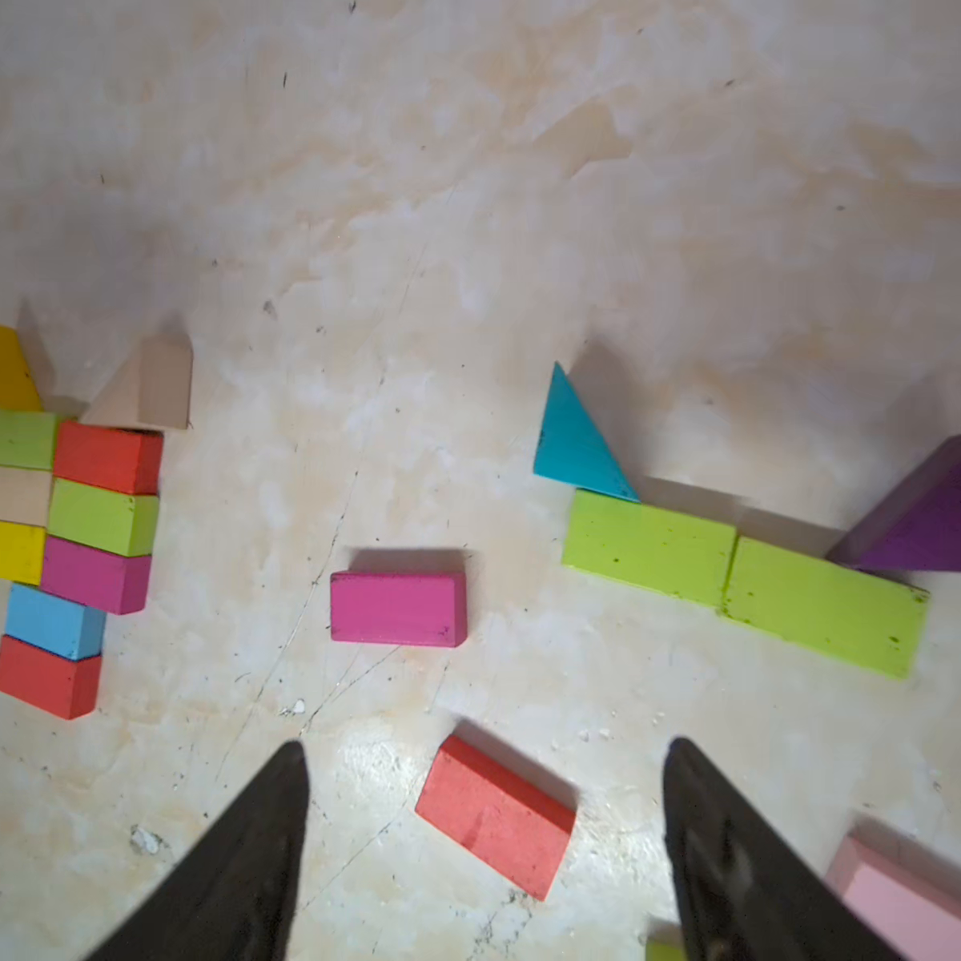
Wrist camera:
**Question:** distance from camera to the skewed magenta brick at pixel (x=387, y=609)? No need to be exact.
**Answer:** 24cm

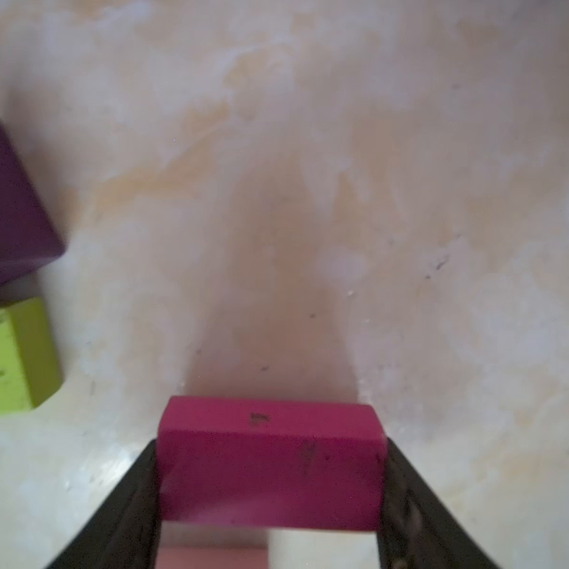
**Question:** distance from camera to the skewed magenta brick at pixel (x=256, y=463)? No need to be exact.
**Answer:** 8cm

